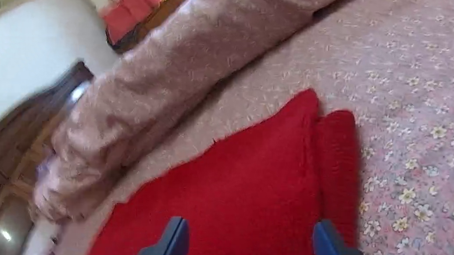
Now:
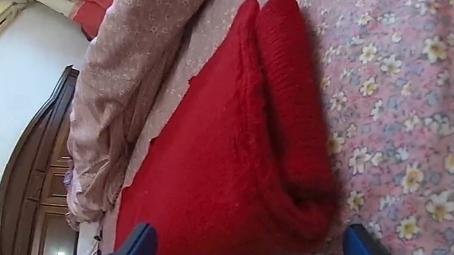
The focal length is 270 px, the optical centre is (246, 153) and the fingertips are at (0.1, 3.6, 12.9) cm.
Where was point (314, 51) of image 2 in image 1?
[358, 172]
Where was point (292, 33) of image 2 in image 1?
[350, 155]
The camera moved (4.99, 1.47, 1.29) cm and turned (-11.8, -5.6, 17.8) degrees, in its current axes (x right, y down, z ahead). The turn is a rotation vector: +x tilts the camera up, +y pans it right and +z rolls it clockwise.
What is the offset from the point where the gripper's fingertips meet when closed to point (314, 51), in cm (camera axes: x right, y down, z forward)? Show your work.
Same point in image 1: (358, 172)
Lens distortion: large, but it has little effect on this depth
Corrected for the turn = (358, 172) rotated by (11.8, 5.6, -17.8) degrees = (384, 74)
Parallax in x = 384 - 314 = 70 px
Pixels from centre = 384 - 246 = 138 px
Depth = (focal length · move right - pixels from centre · move ahead) / parallax = (270 · 4.99 - 138 · 1.29) / 70 = (1347.3 - 178.02) / 70 = 1169.28 / 70 = 16.7 cm
Right of the camera ≈ 4.6 cm
Down from the camera ≈ -6.9 cm
From the fingertips = (right, down, depth) - fingertips = (4.6, -6.9, 16.7) - (0.1, 3.6, 12.9) = (4.5, -10.5, 3.8) cm
Is that point where the fingertips would close? no
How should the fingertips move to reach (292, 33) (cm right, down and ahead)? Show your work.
Same point in image 1: (350, 155)
Lens distortion: large, but it has little effect on this depth
Corrected for the turn = (350, 155) rotated by (11.8, 5.6, -17.8) degrees = (372, 59)
Parallax in x = 372 - 292 = 80 px
Pixels from centre = 372 - 246 = 126 px
Depth = (focal length · move right - pixels from centre · move ahead) / parallax = (270 · 4.99 - 126 · 1.29) / 80 = (1347.3 - 162.54) / 80 = 1184.76 / 80 = 14.8 cm
Right of the camera ≈ 2.8 cm
Down from the camera ≈ -7.3 cm
From the fingertips = (right, down, depth) - fingertips = (2.8, -7.3, 14.8) - (0.1, 3.6, 12.9) = (2.7, -10.9, 1.9) cm
Is that point where the fingertips would close? no
